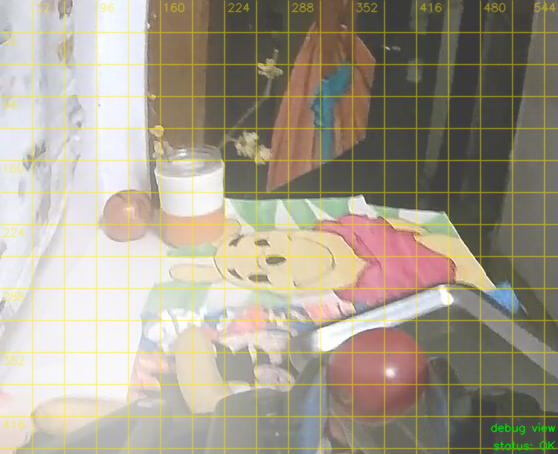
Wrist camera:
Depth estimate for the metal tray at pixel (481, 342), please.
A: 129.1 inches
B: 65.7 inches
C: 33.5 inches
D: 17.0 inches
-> D
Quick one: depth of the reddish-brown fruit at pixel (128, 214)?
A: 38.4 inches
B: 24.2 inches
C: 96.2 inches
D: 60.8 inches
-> B
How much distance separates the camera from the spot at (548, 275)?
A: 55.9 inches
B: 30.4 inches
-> A
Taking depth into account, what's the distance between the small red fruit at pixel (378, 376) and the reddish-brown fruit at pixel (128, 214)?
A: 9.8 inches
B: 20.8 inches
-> B
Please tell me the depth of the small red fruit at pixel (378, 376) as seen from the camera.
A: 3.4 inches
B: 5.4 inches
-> B
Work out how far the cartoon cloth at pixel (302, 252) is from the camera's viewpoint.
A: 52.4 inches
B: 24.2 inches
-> B
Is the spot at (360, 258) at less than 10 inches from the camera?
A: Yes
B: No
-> B
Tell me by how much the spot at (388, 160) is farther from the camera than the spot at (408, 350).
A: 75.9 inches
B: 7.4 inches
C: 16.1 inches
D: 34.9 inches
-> A
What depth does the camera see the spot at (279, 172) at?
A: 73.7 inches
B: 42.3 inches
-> B
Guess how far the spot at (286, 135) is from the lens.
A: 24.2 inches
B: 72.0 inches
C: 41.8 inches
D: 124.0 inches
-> C
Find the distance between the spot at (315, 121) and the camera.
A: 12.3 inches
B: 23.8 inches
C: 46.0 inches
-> C
